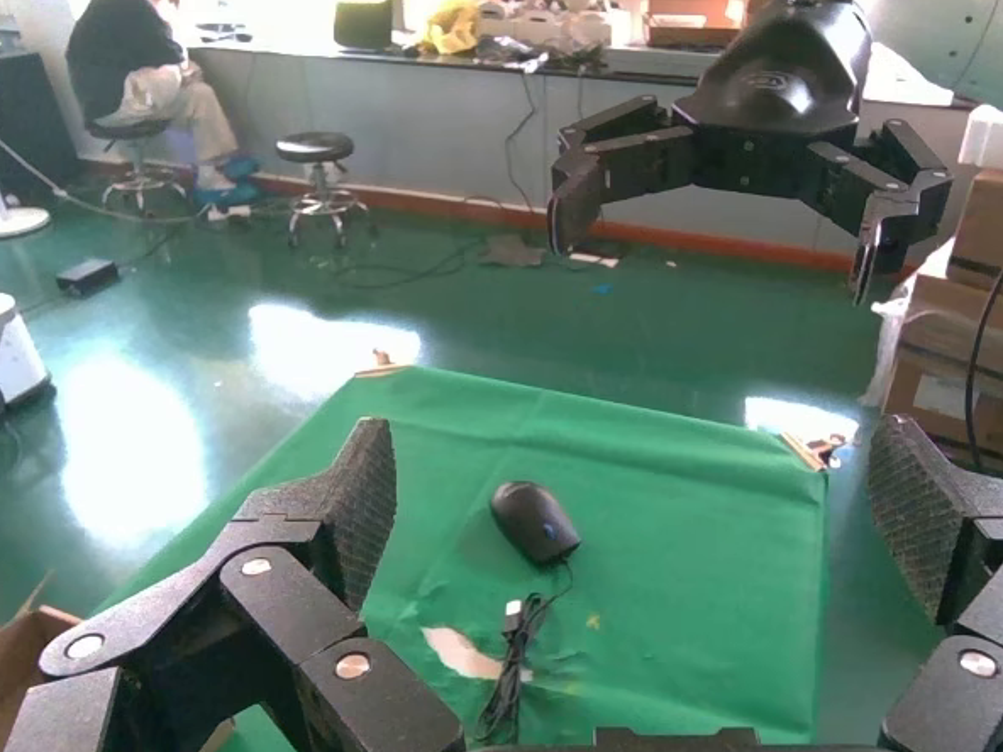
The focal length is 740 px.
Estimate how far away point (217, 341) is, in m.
2.25
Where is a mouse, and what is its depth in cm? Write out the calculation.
Location: (531, 520)
Edge pixels: (511, 543), (554, 500)
Apparent size = √((554 - 511)² + (543 - 500)²) = 61 px
Real size ≈ 5.4 cm
Distance from the camera = focal length · real size / apparent size = 740 · 5.4 / 61 = 65.5 cm
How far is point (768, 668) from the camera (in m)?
0.58
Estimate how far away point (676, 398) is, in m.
2.08
